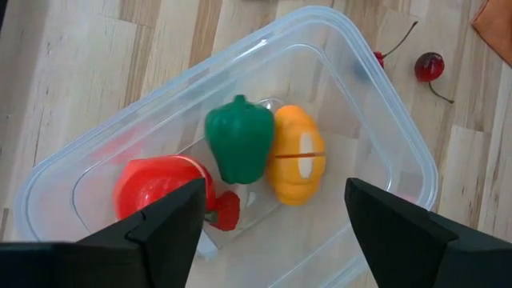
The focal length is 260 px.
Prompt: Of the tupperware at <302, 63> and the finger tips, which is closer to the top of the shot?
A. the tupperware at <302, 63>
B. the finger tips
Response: A. the tupperware at <302, 63>

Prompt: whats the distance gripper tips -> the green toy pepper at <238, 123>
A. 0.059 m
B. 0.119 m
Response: A. 0.059 m

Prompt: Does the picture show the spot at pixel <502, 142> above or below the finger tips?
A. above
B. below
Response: A. above

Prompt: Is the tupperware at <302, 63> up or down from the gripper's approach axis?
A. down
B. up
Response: B. up

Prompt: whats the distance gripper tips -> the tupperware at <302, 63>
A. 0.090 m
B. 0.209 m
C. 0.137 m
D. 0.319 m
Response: C. 0.137 m

